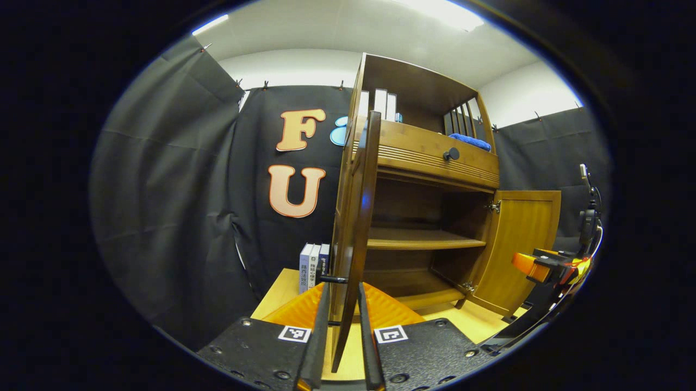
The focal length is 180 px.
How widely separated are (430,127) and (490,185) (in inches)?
22.41

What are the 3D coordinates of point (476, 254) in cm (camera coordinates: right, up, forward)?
(52.4, -25.9, 52.3)

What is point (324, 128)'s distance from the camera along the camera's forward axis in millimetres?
931

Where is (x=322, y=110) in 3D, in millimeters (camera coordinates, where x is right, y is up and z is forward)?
(-147, 609, 936)

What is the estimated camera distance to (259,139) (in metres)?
0.926

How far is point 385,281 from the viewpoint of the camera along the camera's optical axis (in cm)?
72.6

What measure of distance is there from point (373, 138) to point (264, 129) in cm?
103.1

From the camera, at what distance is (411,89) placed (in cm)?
67.4

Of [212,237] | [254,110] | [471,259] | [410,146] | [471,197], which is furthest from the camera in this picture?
[254,110]

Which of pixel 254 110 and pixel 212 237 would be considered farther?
pixel 254 110

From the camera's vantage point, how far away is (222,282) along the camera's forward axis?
2.288ft

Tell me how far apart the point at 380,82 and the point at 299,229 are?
99.5 cm

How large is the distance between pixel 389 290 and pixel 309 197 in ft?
2.194

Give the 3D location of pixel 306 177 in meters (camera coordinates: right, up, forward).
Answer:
(-0.218, 0.125, 0.928)

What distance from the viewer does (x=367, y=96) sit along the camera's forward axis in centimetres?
52.3

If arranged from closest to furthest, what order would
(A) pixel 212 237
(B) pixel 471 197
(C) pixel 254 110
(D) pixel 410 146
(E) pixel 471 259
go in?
(D) pixel 410 146 < (E) pixel 471 259 < (B) pixel 471 197 < (A) pixel 212 237 < (C) pixel 254 110

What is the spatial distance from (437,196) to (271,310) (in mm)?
958

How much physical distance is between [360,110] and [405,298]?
818mm

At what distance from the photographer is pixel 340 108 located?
0.944 meters

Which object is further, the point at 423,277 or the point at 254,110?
the point at 254,110

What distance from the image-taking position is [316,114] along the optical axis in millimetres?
931

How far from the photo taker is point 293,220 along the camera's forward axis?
37.53 inches

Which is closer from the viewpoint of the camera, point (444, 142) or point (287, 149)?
point (444, 142)
